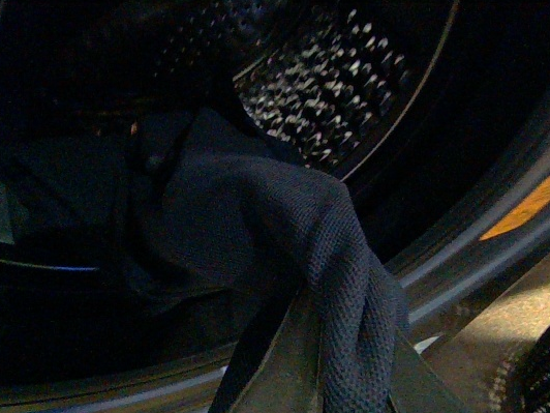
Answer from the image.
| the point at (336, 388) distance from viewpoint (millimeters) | 63 |
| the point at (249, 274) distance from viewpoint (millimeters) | 105 |
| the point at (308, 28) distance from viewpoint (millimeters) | 555 |
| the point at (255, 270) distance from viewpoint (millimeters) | 103 |
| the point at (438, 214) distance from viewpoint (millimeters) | 266 |
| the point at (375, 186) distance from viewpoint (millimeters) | 321 |
